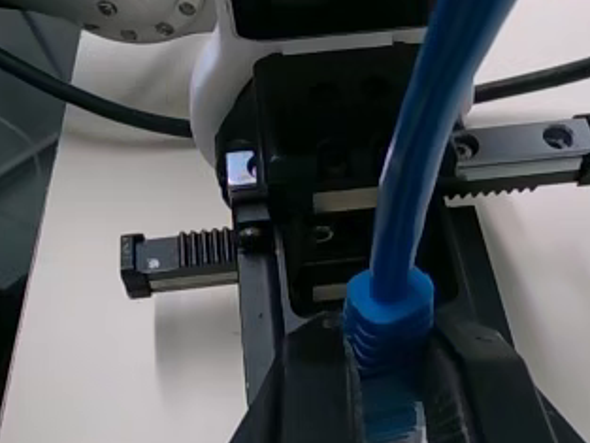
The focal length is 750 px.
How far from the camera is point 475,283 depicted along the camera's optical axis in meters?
0.14

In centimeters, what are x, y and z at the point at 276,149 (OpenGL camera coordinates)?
(-0.4, 1.3, -13.8)

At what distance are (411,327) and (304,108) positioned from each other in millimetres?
66

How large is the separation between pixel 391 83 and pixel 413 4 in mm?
24

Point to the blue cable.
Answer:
(428,98)

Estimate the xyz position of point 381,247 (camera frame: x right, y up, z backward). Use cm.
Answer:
(0.9, -0.3, -7.8)

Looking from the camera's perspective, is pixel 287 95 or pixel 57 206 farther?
pixel 57 206

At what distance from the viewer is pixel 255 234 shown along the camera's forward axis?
0.472 ft

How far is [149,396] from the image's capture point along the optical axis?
0.562 feet

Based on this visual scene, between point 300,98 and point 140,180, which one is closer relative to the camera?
point 300,98

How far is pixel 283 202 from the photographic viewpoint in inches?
5.56

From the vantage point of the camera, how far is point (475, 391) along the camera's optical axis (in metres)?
0.07

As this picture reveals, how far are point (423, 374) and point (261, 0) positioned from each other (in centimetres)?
6.0

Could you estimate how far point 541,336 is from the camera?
17.5 cm

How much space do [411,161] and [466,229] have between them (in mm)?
84

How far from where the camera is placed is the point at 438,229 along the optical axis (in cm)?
14.8

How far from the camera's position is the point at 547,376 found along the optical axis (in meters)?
0.17
